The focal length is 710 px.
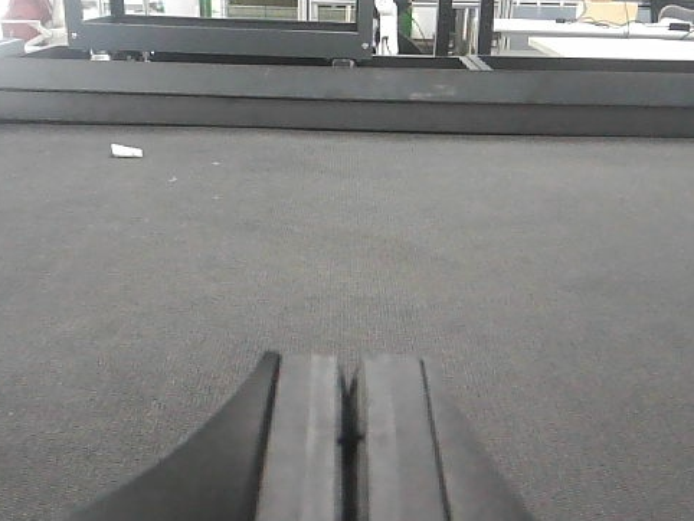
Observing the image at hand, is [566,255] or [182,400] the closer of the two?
[182,400]

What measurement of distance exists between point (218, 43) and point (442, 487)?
4.940 feet

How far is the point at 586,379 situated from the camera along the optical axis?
392 millimetres

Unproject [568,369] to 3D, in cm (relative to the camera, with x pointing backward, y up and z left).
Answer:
(-40.1, -6.1, -12.3)

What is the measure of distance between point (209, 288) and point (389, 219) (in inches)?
7.82

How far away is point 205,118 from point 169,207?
312 millimetres

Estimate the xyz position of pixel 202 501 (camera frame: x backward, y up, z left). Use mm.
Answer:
(-77, -26, 16)

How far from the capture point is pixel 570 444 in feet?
1.111

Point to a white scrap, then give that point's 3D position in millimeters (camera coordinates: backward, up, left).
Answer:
(127, 151), at (-778, 120, 242)

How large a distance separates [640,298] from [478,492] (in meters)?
0.444

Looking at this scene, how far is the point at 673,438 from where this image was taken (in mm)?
346

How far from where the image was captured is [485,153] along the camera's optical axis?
841 mm

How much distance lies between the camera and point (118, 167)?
2.409ft

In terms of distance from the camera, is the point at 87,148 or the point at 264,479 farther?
the point at 87,148

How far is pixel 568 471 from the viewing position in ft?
1.051

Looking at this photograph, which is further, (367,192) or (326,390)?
(367,192)

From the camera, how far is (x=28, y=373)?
1.229 ft

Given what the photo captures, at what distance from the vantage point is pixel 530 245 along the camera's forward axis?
57.4 centimetres
